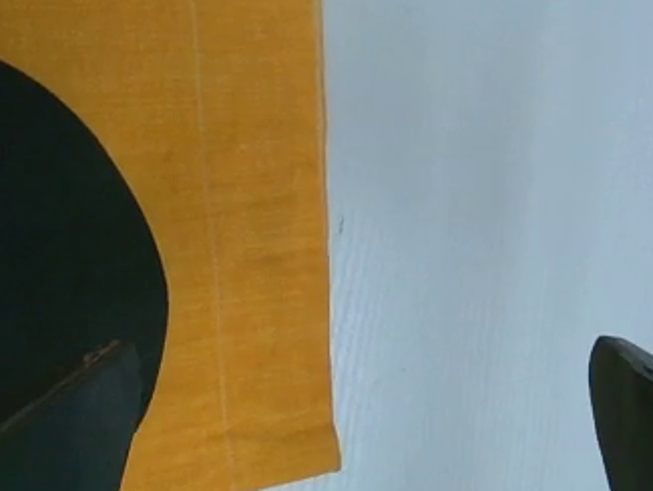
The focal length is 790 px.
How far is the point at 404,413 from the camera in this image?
326 mm

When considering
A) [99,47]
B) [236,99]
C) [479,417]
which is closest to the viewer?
[99,47]

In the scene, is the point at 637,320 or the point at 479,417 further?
the point at 637,320

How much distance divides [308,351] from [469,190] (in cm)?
9.6

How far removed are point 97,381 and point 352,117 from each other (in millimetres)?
196

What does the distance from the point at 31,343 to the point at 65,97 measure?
0.082 metres

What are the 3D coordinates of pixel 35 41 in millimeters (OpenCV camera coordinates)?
(-94, -66, 256)

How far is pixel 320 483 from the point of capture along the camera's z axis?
1.031ft

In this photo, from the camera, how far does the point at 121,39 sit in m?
0.267

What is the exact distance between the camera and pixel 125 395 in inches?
5.68

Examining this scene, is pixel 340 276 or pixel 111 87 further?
pixel 340 276

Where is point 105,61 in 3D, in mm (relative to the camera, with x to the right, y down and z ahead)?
(-74, -61, 266)

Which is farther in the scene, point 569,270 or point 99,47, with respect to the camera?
point 569,270

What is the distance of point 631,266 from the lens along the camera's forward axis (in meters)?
0.372

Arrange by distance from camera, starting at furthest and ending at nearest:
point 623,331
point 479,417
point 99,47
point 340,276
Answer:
point 623,331 > point 479,417 > point 340,276 > point 99,47

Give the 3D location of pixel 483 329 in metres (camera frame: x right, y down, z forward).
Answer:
(0.068, 0.036, 0.337)

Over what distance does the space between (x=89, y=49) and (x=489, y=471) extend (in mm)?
239

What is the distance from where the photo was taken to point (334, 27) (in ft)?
0.978

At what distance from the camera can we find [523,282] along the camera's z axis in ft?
1.128

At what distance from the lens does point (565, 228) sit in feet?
1.155

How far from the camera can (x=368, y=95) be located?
0.307 m

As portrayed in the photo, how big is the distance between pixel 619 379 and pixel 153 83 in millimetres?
197

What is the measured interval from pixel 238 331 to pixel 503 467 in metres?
0.143
